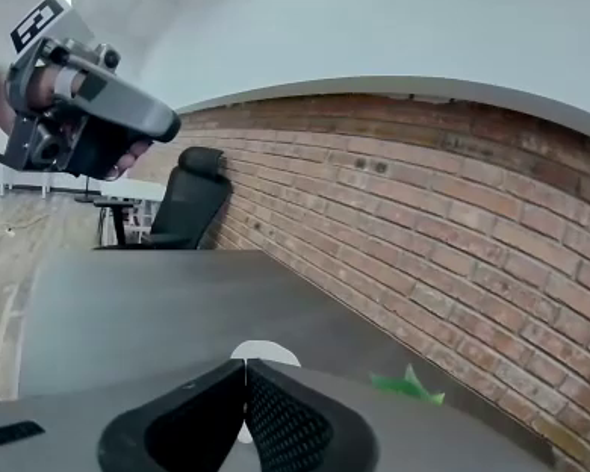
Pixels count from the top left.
What is the distance between the camera and the spot at (368, 167) (millimeters)? Digits only.

712

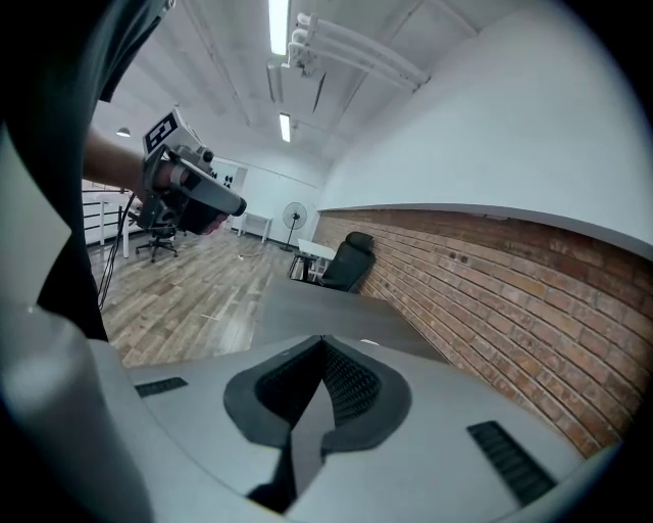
What is the distance between the camera and the spot at (303, 171) (millimeters)? Digits only.

3759

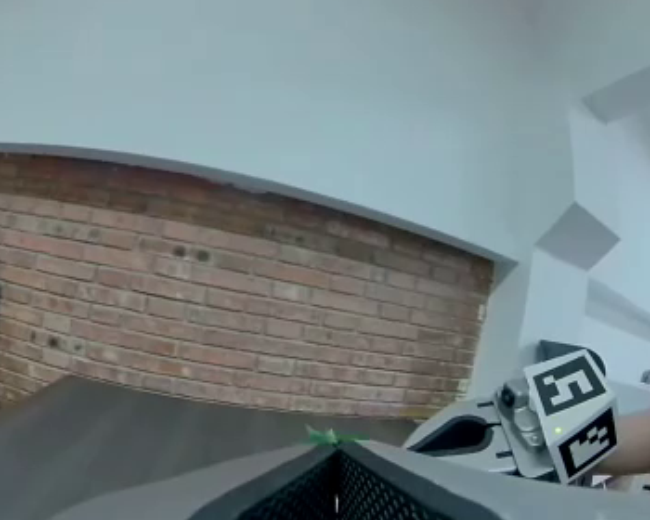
What is the distance between the camera and the spot at (108, 156) (millimeters)? Digits only.

680

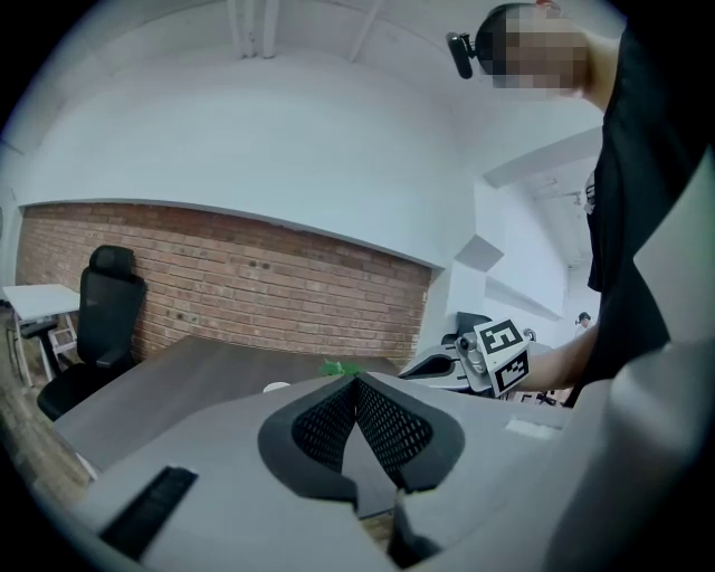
What is the distance between the camera and the spot at (336, 307) (millimeters)? Digits only.

951

